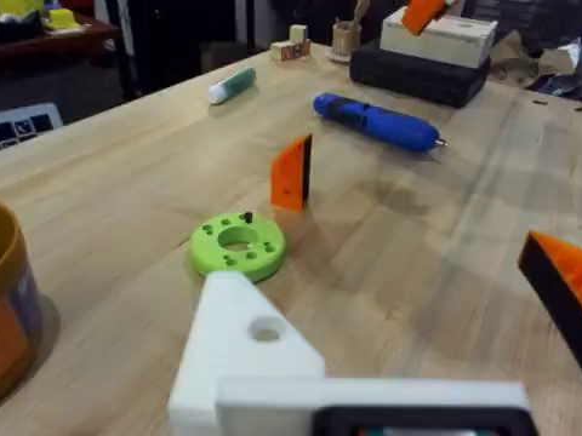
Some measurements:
From the viewpoint of this photo, the spot at (386, 120) is 61.9 cm away.
The camera sees the spot at (341, 263) at a depth of 42.6 cm.
The camera sees the spot at (555, 354) at a depth of 34.3 cm.
Seen from the camera, the spot at (137, 286) lies at a depth of 39.7 cm.
In the real scene, the spot at (555, 354) and the spot at (137, 286) are separated by 35.6 cm, point to point.
The distance separating the spot at (129, 51) and the spot at (341, 263) is roughly 283.9 cm.
From the camera's viewpoint, the closer of the spot at (129, 51) and the spot at (228, 239) is the spot at (228, 239).
